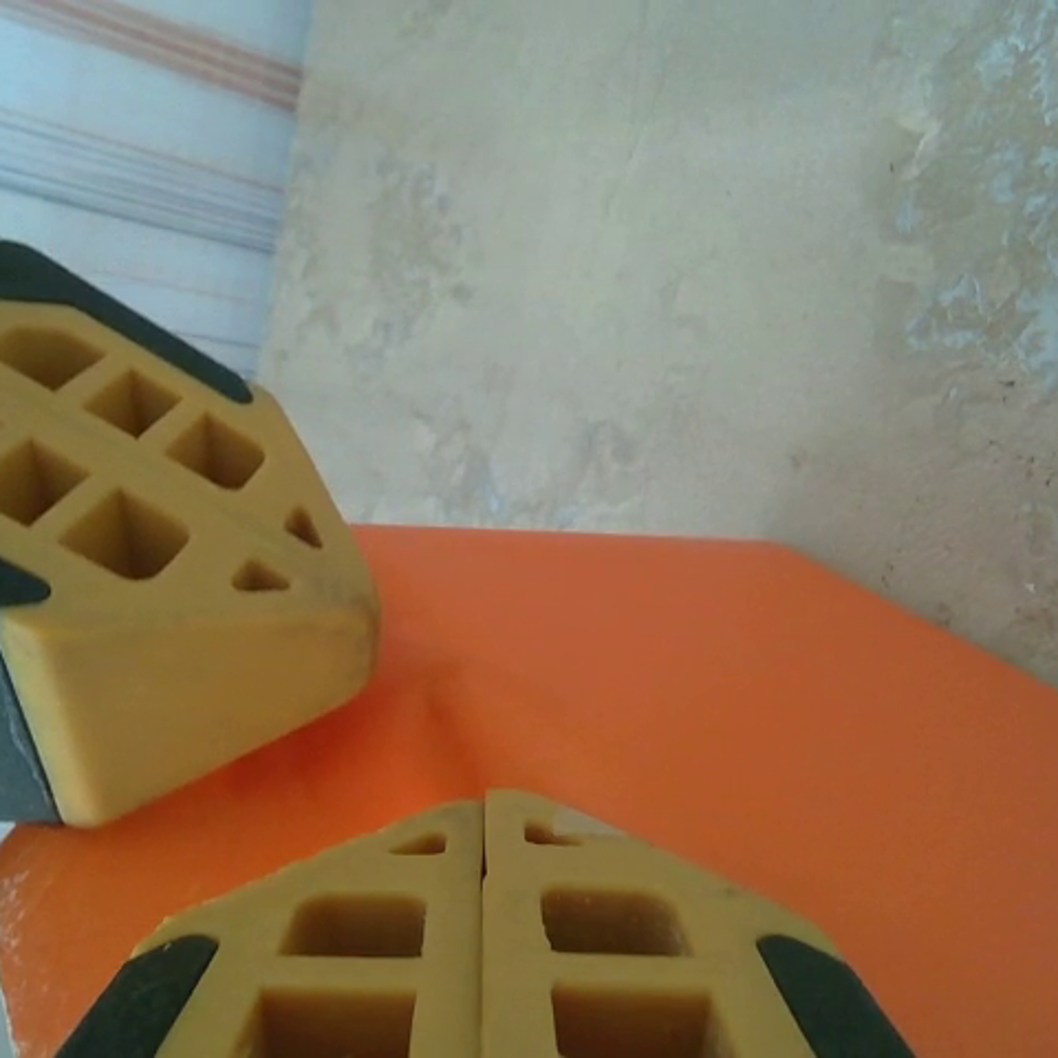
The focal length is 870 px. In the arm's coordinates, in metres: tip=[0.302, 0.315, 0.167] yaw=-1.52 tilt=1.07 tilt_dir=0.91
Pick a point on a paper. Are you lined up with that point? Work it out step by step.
Paper: pixel (776, 728)
Where the gripper would land, going straight down: (698, 806)
Error right in the image ≈ -0.008 m (as if seen from straight overhead; perspective puts the point's pixel right of the landing spot)
Error up in the image ≈ 0.007 m
Image right, in the arm's axes = (cos(yaw), sin(yaw)) = (cos(-1.52), sin(-1.52)) = (0.051, -0.999)
Image up, in the arm's axes = (-sin(yaw), cos(yaw)) = (0.999, 0.051)
Move = error right · image right + error up · image up = -0.008 · (0.051, -0.999) + 0.007 · (0.999, 0.051) = (0.007, 0.008) m
Goal = tip + move = (0.302, 0.315) + (0.007, 0.008) = (0.309, 0.323) m
Distance to move = √(0.007² + 0.008²) = 0.011 m
Lined up (within 0.02 m)? 0.011 < 0.02, so yes
